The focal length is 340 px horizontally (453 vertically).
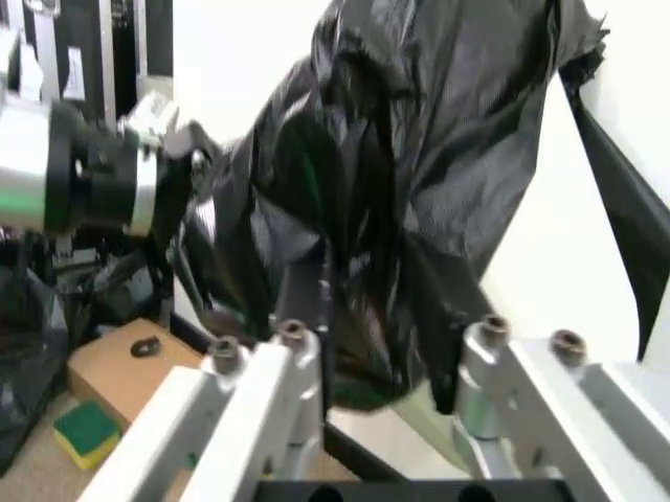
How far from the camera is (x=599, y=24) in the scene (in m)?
0.364

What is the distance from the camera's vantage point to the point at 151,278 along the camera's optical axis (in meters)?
0.883

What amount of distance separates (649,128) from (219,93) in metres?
0.696

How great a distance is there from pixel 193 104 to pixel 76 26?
1.801 feet

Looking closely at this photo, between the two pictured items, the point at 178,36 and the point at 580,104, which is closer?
the point at 580,104

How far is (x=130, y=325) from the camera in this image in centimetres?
82.2

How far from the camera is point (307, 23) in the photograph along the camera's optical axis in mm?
580

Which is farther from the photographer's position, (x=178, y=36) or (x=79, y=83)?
(x=79, y=83)

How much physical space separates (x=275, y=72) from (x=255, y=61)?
0.053 metres

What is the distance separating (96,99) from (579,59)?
48.76 inches

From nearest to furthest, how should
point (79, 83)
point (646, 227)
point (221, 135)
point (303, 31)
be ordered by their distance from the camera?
point (646, 227) → point (303, 31) → point (221, 135) → point (79, 83)

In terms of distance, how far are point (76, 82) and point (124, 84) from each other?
0.150 m

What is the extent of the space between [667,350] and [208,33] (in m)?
0.836

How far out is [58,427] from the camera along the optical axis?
618 millimetres

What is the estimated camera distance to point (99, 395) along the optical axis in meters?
0.659

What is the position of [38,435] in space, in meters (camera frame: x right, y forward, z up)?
(-0.539, 0.622, -0.250)

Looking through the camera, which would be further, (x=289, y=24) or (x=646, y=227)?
(x=289, y=24)

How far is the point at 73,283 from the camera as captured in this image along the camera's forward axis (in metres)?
0.772

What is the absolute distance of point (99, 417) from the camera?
64.2 cm

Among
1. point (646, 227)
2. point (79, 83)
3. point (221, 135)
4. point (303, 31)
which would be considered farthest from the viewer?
point (79, 83)

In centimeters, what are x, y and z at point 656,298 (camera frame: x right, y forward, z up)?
(35.2, 36.2, -3.6)

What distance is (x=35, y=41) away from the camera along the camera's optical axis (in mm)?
921

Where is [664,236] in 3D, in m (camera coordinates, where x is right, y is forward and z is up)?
(0.351, 0.353, 0.014)
